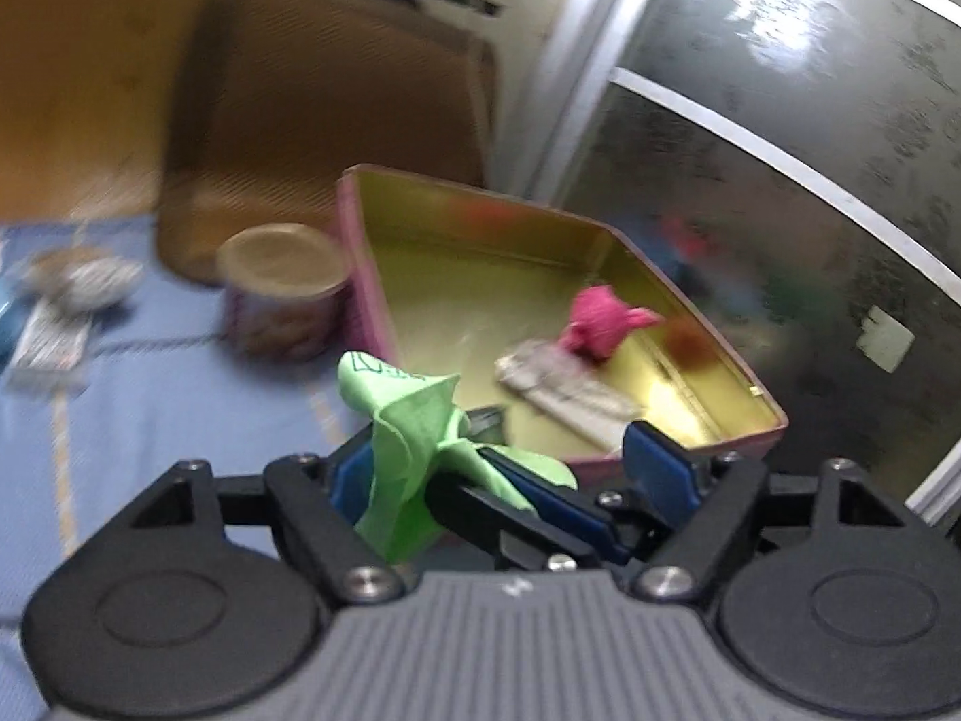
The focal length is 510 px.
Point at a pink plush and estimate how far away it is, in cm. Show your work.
Position in the image: (601, 319)
Edges: (590, 357), (622, 302)
Size in pixels = √((622 − 590)² + (357 − 302)²) = 64 px
Real size ≈ 5.5 cm
Depth = focal length × real size ÷ size in pixels = 510 × 5.5 ÷ 64 = 43.8 cm
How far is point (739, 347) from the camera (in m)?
0.570
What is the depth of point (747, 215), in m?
0.540
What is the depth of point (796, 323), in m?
0.516
